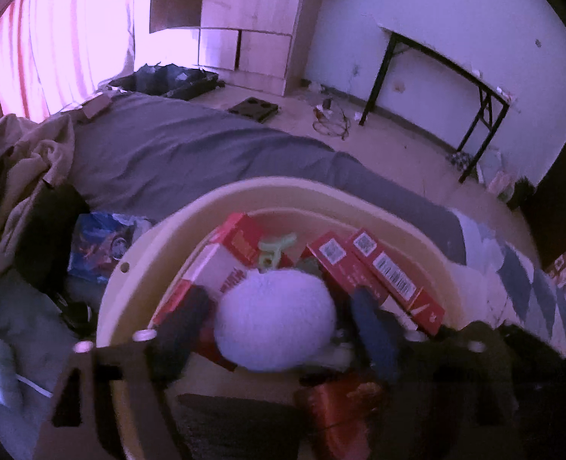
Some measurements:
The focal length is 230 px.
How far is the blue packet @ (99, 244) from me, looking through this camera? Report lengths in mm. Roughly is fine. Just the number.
130

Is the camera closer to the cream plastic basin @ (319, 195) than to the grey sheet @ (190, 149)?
Yes.

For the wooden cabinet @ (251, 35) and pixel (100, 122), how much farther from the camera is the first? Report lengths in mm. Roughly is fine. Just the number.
817

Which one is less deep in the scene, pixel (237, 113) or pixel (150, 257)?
pixel (150, 257)

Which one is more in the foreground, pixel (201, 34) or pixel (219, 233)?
pixel (219, 233)

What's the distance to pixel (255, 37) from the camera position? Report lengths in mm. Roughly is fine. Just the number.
1036

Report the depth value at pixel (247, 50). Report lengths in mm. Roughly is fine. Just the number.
1119

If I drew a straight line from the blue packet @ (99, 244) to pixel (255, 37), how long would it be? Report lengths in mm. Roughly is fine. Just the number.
1460

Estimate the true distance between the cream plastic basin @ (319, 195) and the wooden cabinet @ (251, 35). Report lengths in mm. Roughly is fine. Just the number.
1438

